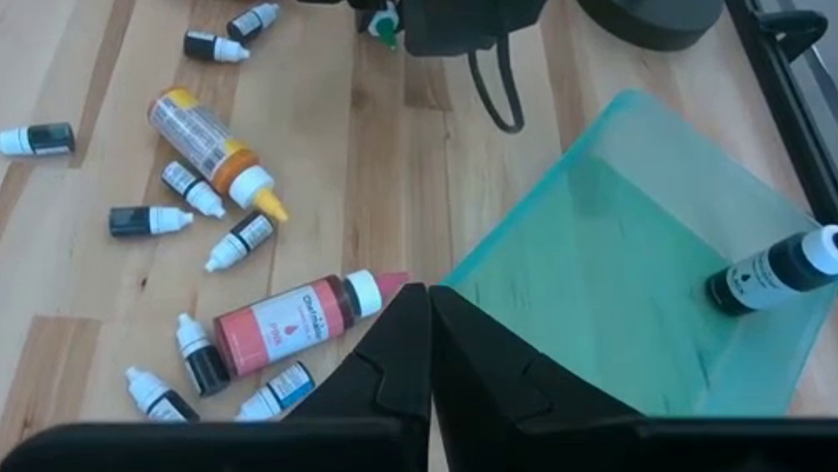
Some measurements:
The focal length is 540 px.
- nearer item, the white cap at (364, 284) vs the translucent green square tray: the white cap
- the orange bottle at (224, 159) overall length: 11.6 cm
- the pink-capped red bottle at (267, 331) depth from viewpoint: 30.0 cm
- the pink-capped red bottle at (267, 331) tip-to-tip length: 12.2 cm
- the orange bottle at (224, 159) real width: 3.1 cm
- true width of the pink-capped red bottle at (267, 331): 3.3 cm
